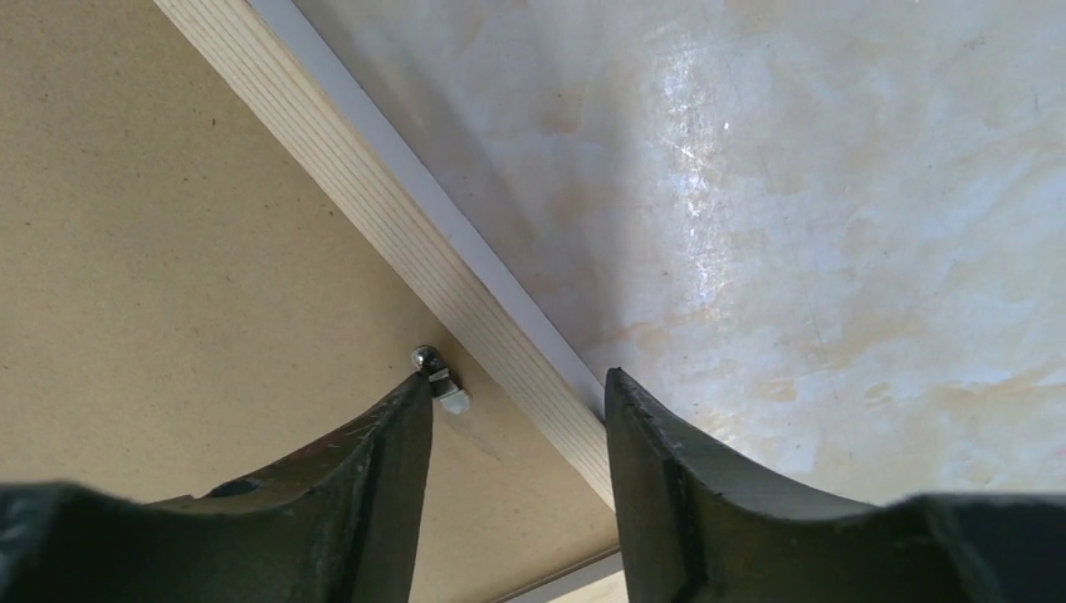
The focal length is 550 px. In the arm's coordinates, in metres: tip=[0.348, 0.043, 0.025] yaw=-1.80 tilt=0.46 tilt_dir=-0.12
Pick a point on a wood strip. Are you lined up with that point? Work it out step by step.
Wood strip: pixel (253, 37)
Going straight down, the gripper lands at: (518, 380)
Offset right in the image ~ -0.055 m
Offset up in the image ~ 0.085 m
Image right, in the arm's axes = (cos(yaw), sin(yaw)) = (cos(-1.80), sin(-1.80)) = (-0.227, -0.974)
Image up, in the arm's axes = (-sin(yaw), cos(yaw)) = (0.974, -0.227)
Move = offset right * image right + offset up * image up = -0.055 * (-0.227, -0.974) + 0.085 * (0.974, -0.227) = (0.095, 0.034) m
New position = tip + move = (0.348, 0.043) + (0.095, 0.034) = (0.443, 0.077) m
Distance to move = sqrt(0.095**2 + 0.034**2) = 0.101 m
Lined up (within 0.02 m)? 0.101 >= 0.02, so no
